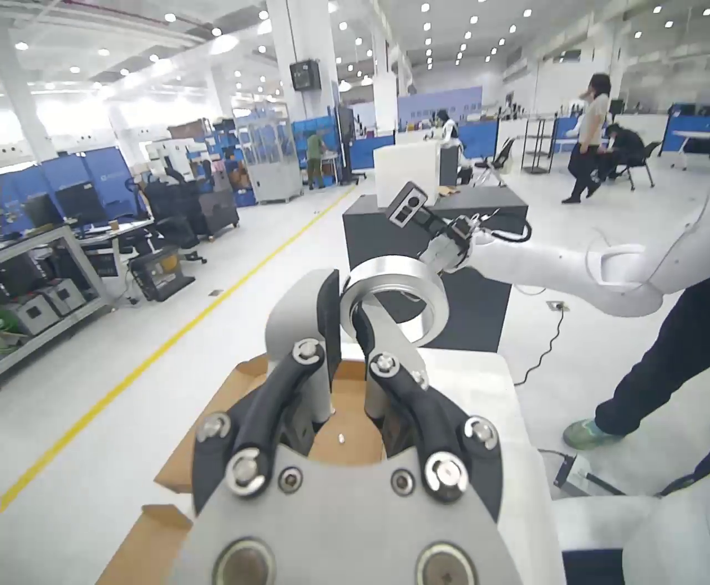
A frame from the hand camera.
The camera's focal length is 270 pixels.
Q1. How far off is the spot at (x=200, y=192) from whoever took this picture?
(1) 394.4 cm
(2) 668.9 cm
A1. 1

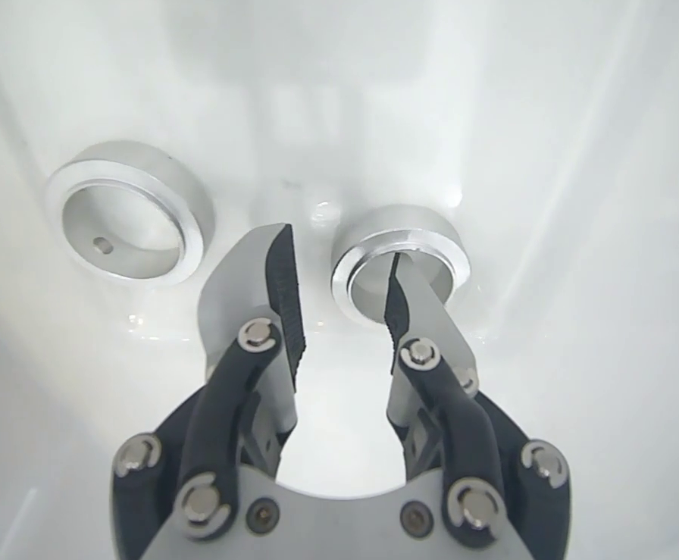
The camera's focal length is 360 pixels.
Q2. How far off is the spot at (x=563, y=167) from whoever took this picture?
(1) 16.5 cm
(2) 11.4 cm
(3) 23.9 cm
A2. 2

